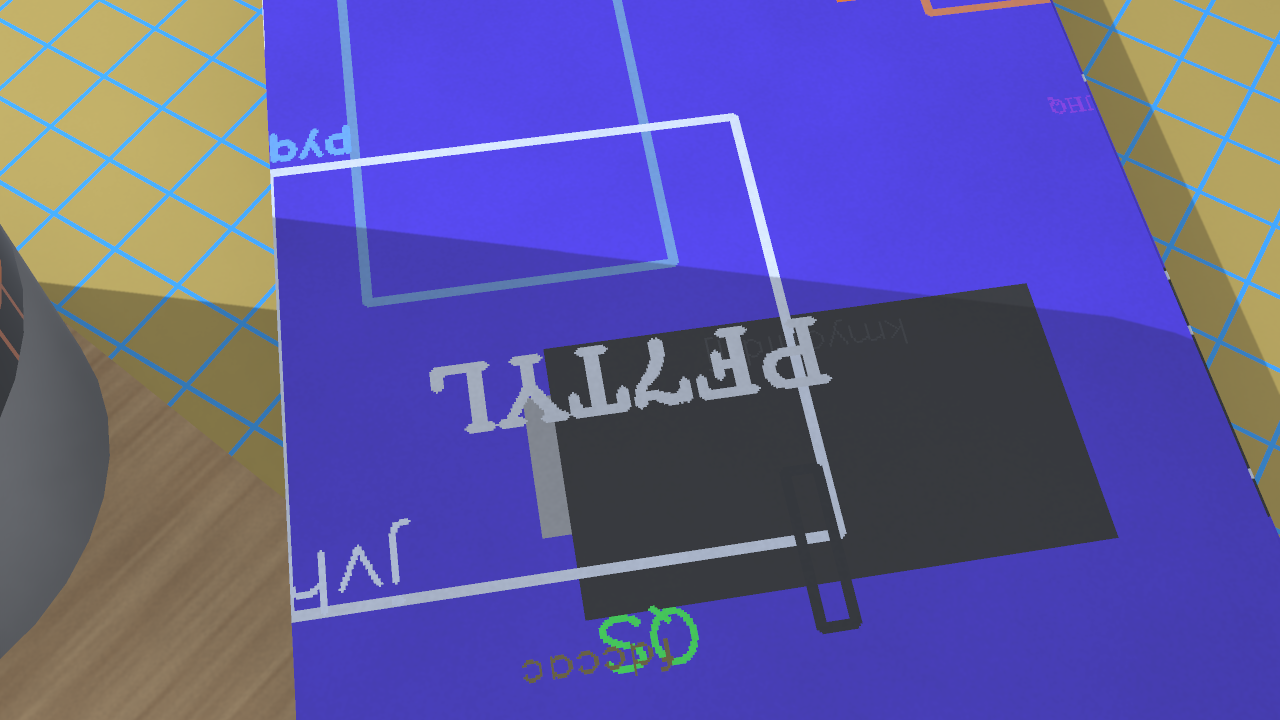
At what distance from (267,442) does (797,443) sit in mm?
92

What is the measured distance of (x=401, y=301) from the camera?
0.715 ft

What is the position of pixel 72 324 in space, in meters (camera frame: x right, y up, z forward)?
(-0.101, 0.006, 0.249)

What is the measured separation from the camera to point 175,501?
0.23m

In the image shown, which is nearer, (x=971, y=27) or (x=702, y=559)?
(x=702, y=559)

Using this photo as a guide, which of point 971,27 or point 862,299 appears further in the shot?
point 971,27

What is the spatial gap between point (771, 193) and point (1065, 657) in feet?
0.28

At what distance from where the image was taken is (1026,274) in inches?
8.75

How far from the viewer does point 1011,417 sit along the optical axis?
0.21m

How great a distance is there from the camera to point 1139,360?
215 mm

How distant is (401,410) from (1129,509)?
0.11m

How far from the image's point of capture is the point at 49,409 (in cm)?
21.0

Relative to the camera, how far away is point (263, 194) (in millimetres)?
264

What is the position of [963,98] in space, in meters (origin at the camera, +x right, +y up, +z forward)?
(0.055, 0.045, 0.240)

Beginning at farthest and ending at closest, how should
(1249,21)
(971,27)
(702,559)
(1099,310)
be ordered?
(1249,21) → (971,27) → (1099,310) → (702,559)

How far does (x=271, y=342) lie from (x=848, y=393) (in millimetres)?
103

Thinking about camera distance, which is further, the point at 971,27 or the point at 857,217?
the point at 971,27

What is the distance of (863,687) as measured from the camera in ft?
0.62

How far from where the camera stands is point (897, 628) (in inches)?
7.60

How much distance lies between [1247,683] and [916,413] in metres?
0.06

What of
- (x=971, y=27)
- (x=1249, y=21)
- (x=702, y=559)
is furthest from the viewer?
(x=1249, y=21)

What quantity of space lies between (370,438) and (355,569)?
20 millimetres

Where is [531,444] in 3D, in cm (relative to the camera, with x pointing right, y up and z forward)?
(-1.6, -1.2, 20.6)
